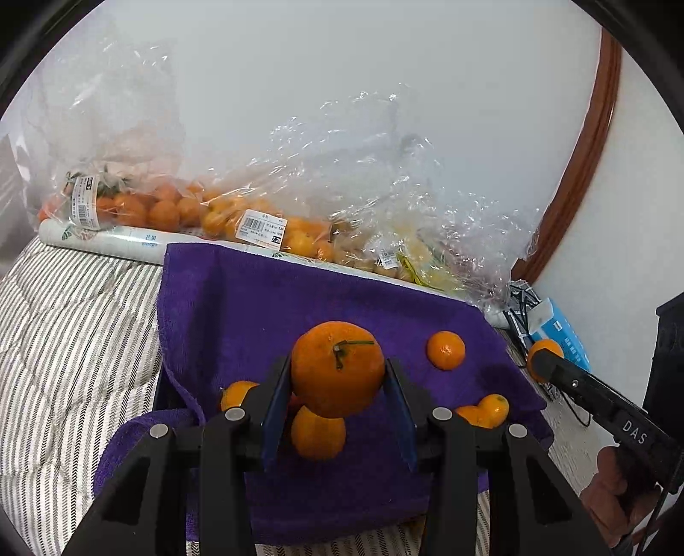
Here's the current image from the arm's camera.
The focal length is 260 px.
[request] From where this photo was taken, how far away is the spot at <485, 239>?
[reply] 34.4 cm
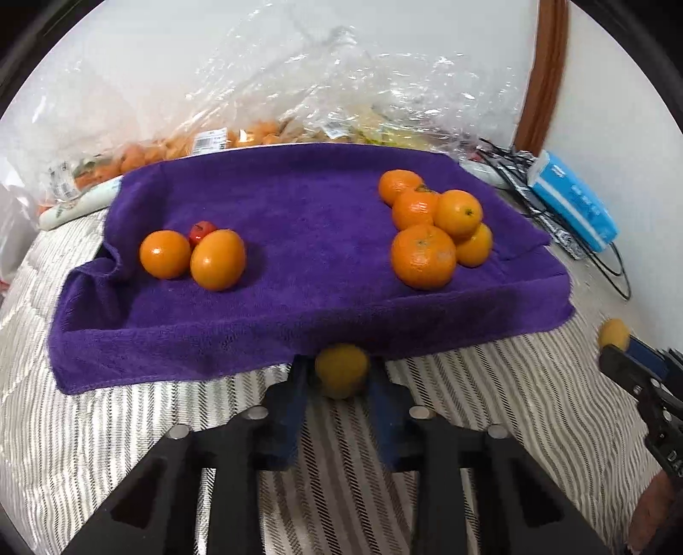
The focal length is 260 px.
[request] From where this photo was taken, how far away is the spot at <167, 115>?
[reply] 24.8 cm
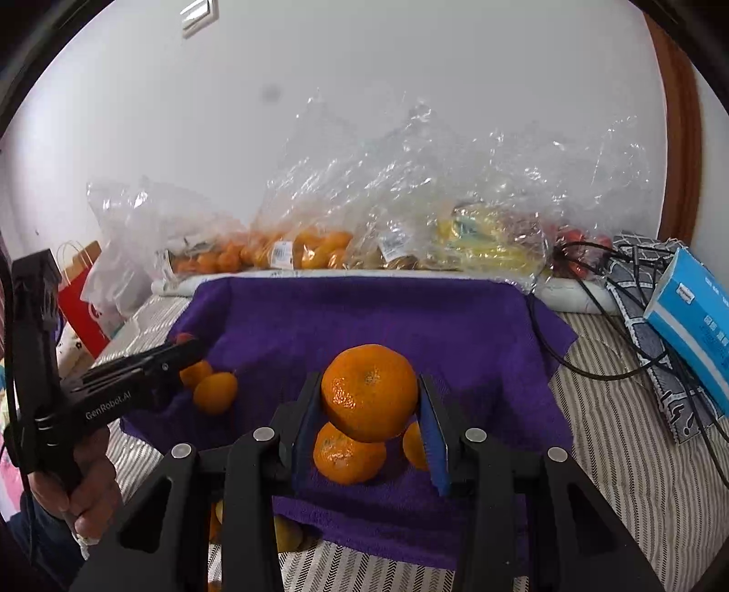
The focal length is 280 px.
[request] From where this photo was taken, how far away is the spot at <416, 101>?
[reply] 29.6 cm
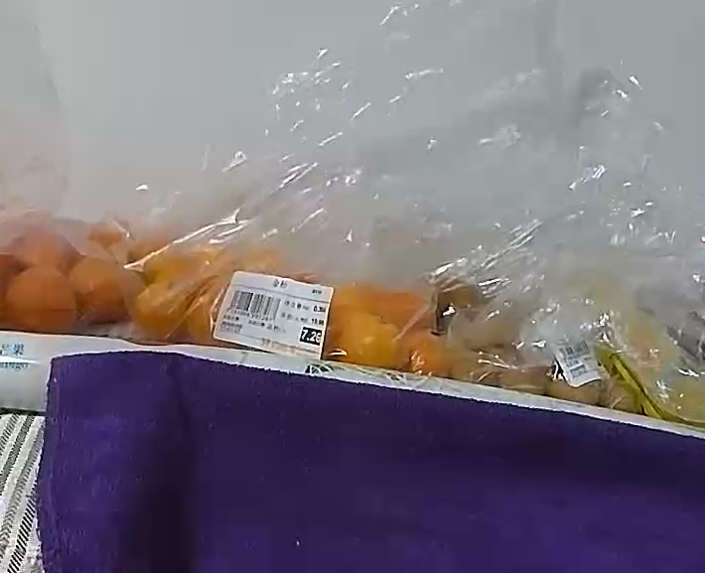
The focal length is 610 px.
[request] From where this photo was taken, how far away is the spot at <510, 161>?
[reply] 34.1 cm
